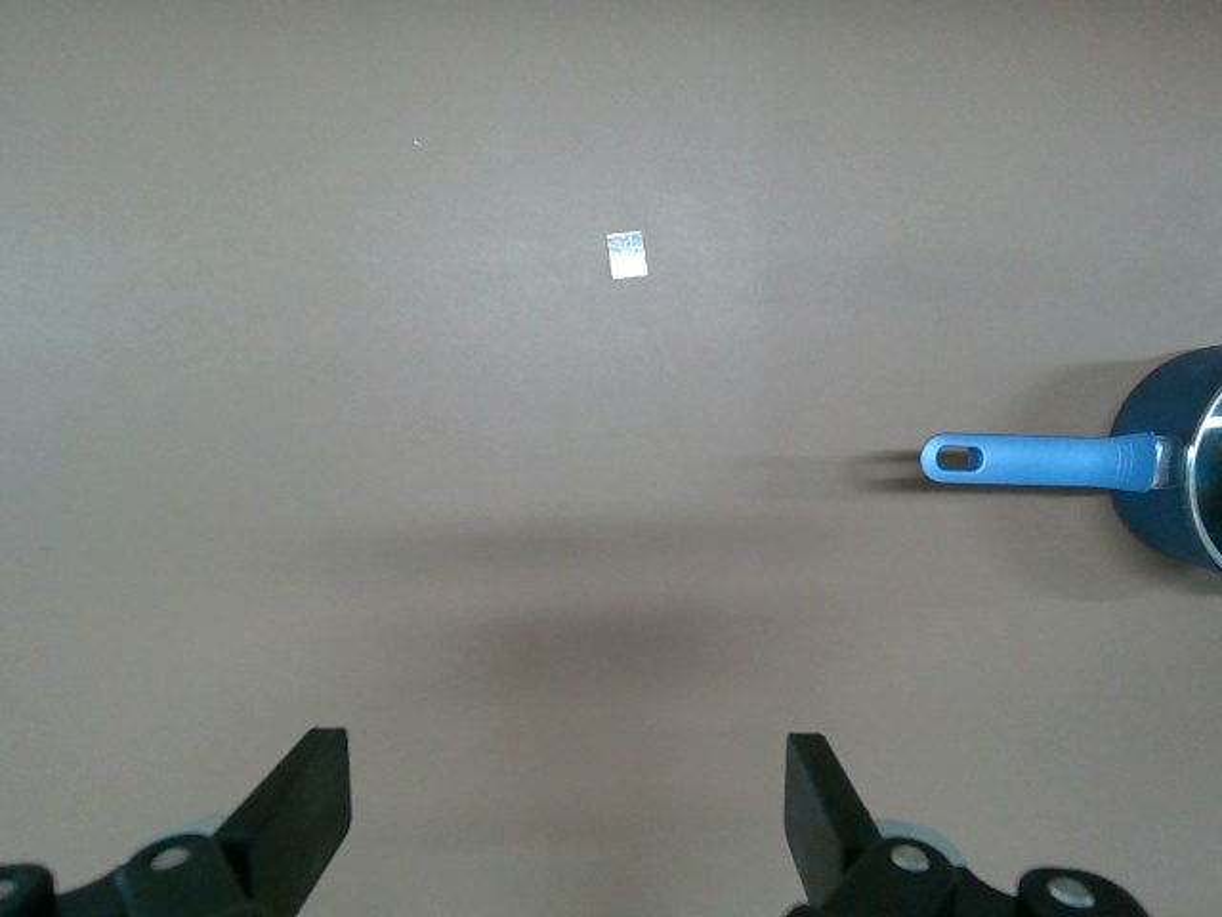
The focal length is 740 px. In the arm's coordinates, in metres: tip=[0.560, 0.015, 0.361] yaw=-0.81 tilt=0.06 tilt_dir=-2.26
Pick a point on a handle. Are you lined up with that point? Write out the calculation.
Handle: at (1117, 463)
Spot straight below the gripper: (599, 479)
Offset right in the picture ≈ 0.326 m
Offset up in the picture ≈ 0.014 m
Picture right, in the arm's axes = (cos(yaw), sin(yaw)) = (cos(-0.81), sin(-0.81)) = (0.689, -0.724)
Picture up, in the arm's axes = (-sin(yaw), cos(yaw)) = (0.724, 0.689)
Move = offset right × picture right + offset up × picture up = 0.326 × (0.689, -0.724) + 0.014 × (0.724, 0.689) = (0.235, -0.226) m
Target = tip + move = (0.560, 0.015) + (0.235, -0.226) = (0.795, -0.211) m
Length of the move = √(0.235² + (-0.226)²) = 0.326 m
Lined up (within 0.02 m)? 0.326 ≥ 0.02, so no
